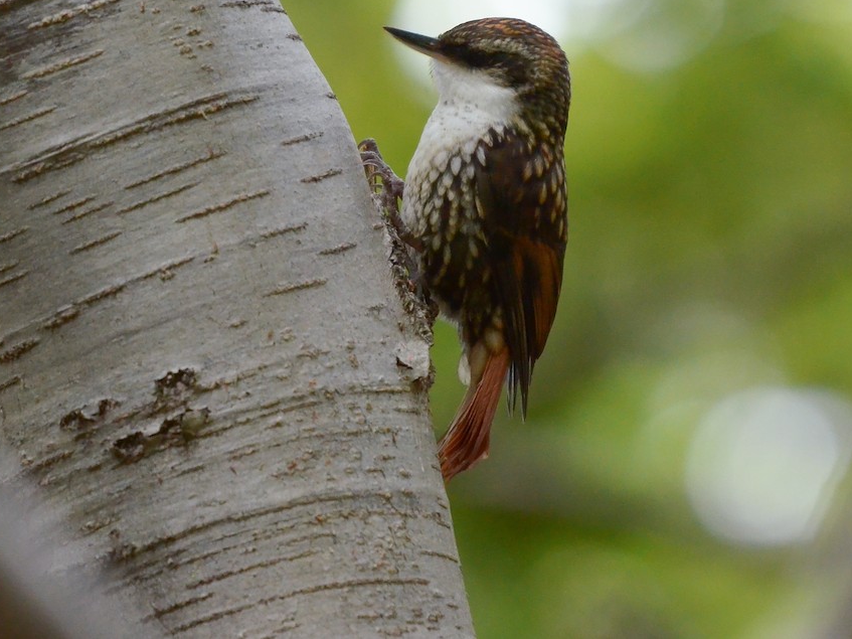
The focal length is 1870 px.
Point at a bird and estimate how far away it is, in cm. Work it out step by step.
Position in the image: (488, 209)
Edges: (485, 456), (492, 18)
Size in pixels = √((492 − 485)² + (456 − 18)²) = 438 px
True size ≈ 12.8 cm
Depth = focal length × true size ÷ size in pixels = 1870 × 12.8 ÷ 438 = 54.6 cm
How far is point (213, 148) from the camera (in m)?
0.359
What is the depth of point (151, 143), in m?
0.356
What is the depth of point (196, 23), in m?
0.365
